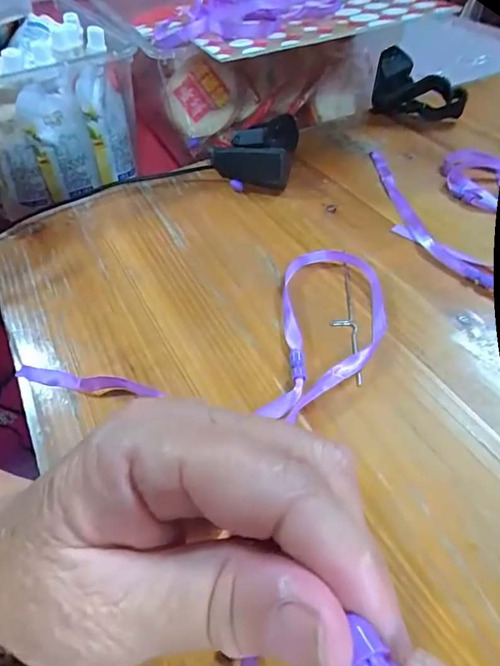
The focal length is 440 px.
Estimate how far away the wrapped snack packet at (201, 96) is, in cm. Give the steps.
Edges: (201, 53), (201, 138)
Actual size ≈ 9.2 cm
Size in the image = 138 - 53 = 85 px
Distance = focal length * actual size / size in the image = 440 * 9.2 / 85 = 47.6 cm
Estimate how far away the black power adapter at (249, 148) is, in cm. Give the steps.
Edges: (211, 151), (295, 150)
Actual size ≈ 7.6 cm
Size in the image = sqrt((295 - 211)^2 + (151 - 150)^2) = 84 px
Distance = focal length * actual size / size in the image = 440 * 7.6 / 84 = 39.8 cm
